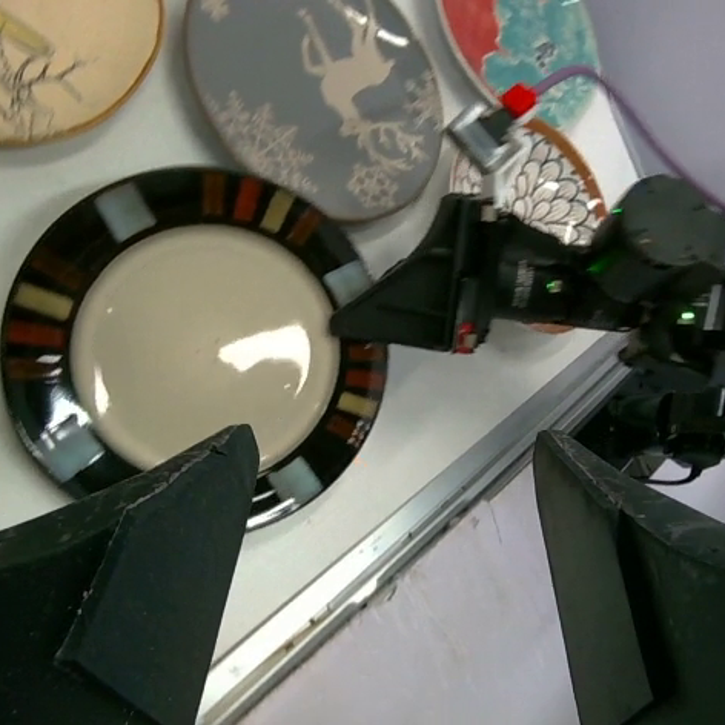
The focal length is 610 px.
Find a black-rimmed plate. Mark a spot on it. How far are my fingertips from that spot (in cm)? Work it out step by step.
Where the fingertips would meet: pixel (392, 442), depth: about 14.9 cm
Black-rimmed plate: pixel (171, 306), depth: about 38.6 cm
Ahead = object depth - fingertip depth = 38.6 - 14.9 = 23.7 cm
Right of the fingertips: about -15.1 cm
Down from the fingertips: about -6.0 cm
Straight-line distance = sqrt(ahead^2 + right^2 + down^2) = sqrt(23.7^2 + (-15.1)^2 + (-6.0)^2) = 28.7 cm
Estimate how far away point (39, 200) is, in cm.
35.2
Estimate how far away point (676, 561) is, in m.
0.069
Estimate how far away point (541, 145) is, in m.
0.578
